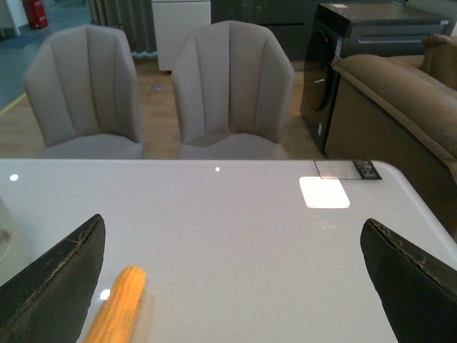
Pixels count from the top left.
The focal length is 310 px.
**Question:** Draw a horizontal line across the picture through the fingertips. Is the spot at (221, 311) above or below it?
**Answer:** Below.

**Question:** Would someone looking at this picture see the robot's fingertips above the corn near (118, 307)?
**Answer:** Yes.

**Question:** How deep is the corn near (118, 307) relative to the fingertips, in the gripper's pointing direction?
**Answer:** Roughly 17.0 centimeters.

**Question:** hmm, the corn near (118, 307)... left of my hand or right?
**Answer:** Left.

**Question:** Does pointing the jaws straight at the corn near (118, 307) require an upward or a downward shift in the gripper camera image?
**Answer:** Down.

